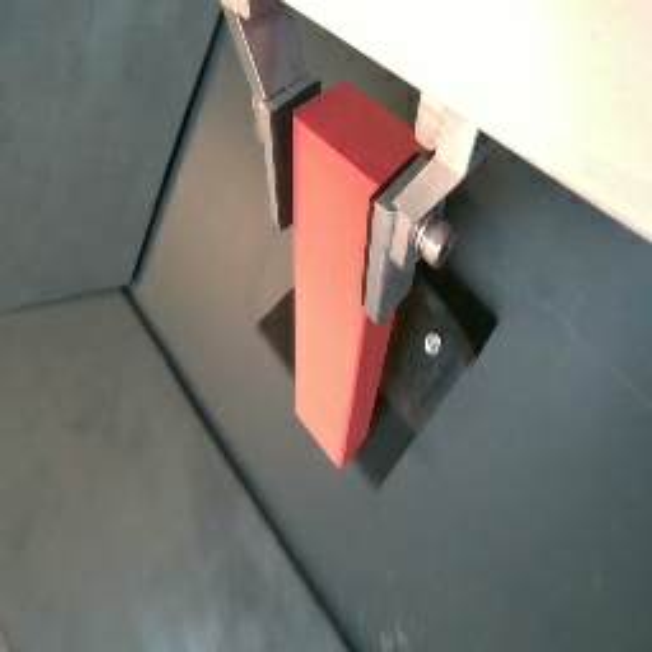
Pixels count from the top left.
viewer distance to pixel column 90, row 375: 38.8 centimeters
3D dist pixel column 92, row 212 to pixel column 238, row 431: 20.6 centimeters
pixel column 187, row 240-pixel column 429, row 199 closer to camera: Pixel column 429, row 199
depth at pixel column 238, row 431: 36.5 centimeters
